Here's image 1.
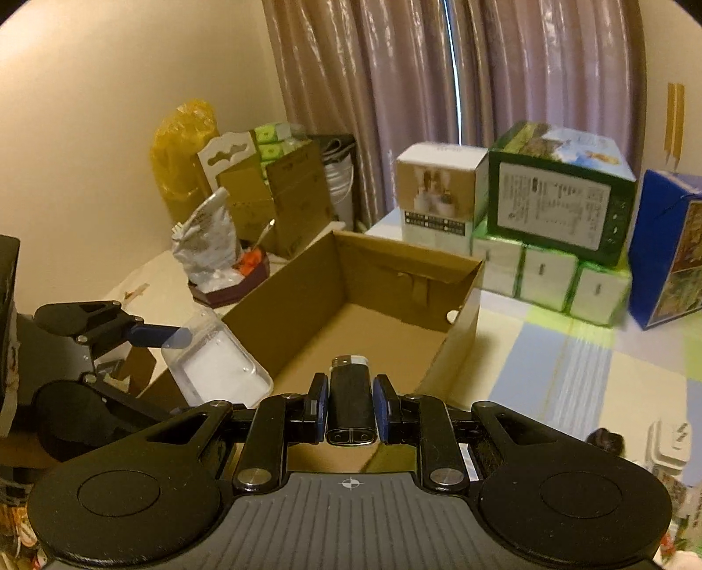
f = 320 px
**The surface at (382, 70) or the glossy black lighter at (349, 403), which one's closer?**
The glossy black lighter at (349, 403)

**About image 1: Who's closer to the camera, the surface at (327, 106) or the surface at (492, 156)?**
The surface at (492, 156)

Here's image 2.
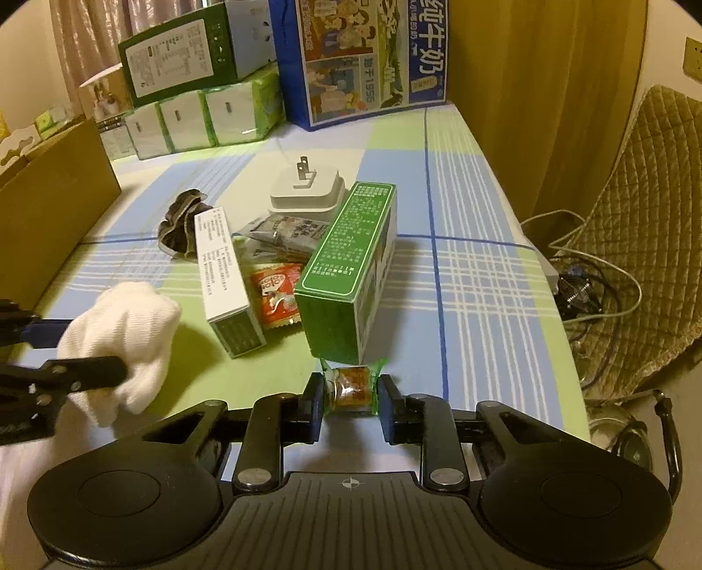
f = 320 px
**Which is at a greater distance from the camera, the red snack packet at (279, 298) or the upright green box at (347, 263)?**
The red snack packet

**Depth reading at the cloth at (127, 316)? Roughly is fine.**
6 in

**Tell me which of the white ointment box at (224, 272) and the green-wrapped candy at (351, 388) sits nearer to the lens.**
The green-wrapped candy

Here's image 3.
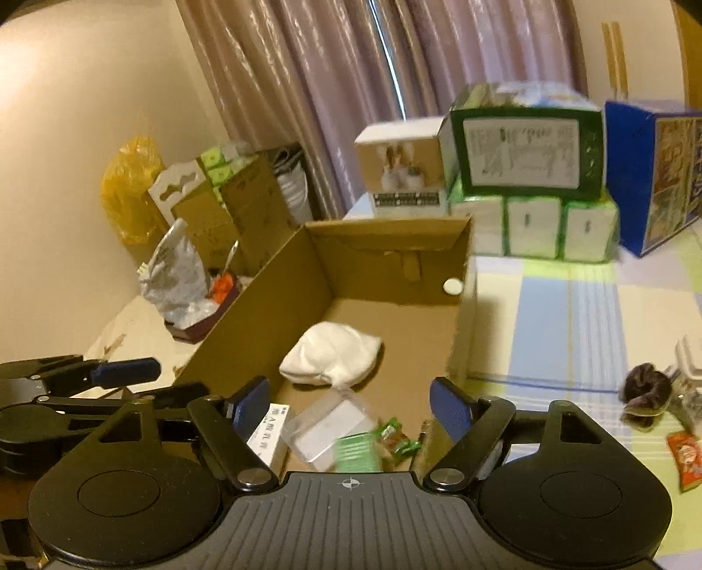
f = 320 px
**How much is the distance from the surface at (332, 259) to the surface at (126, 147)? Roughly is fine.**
55 in

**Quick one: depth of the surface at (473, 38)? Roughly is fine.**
36 in

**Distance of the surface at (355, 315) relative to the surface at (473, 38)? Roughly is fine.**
50 in

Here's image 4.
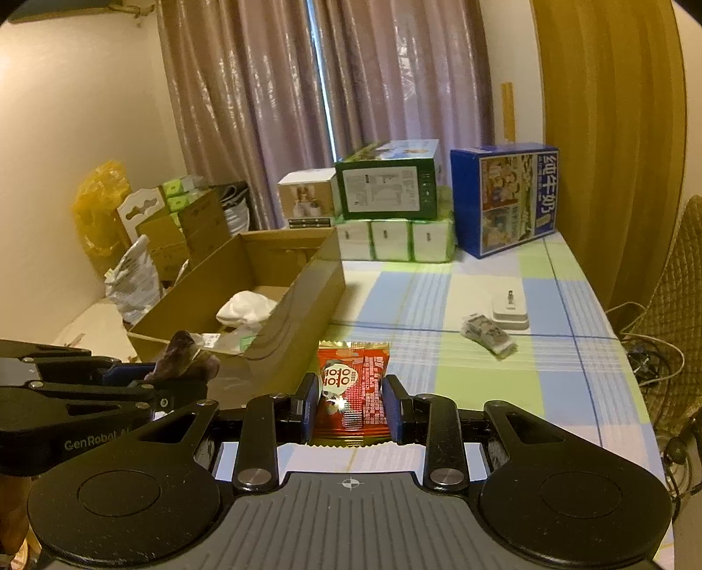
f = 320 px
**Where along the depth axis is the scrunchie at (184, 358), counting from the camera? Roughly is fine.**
7 in

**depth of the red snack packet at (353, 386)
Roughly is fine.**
6 in

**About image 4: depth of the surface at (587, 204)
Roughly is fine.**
28 in

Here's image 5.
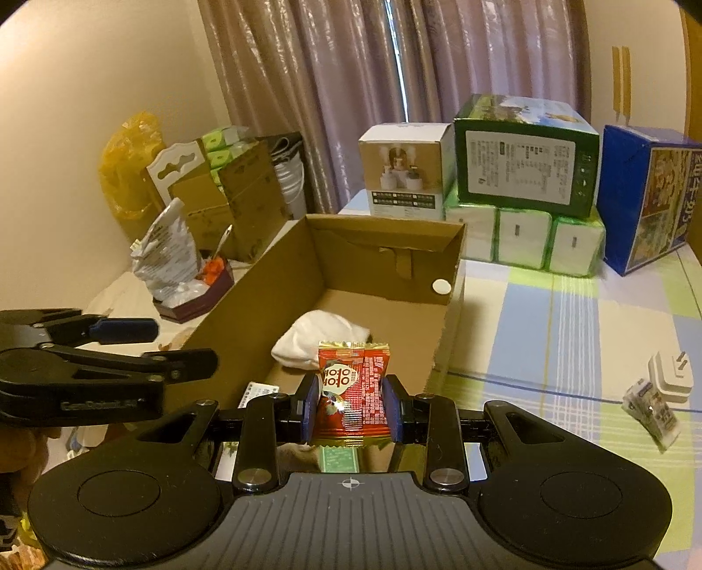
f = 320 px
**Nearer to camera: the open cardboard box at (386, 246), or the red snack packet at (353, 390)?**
The red snack packet

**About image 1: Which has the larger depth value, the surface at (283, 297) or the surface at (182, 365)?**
The surface at (283, 297)

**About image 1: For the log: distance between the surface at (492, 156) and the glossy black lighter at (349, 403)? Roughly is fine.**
15 in

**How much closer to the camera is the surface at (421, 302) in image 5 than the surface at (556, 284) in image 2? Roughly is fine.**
4 in

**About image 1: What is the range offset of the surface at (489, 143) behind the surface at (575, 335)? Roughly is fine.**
32 in

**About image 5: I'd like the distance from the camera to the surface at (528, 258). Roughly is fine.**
18 in

